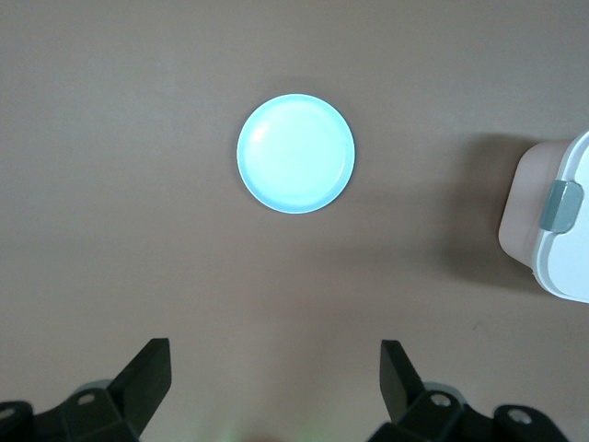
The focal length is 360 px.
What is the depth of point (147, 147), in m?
0.576
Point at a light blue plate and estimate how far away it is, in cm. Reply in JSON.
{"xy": [295, 145], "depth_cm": 57.2}
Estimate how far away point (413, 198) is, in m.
0.599
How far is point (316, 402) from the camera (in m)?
0.675
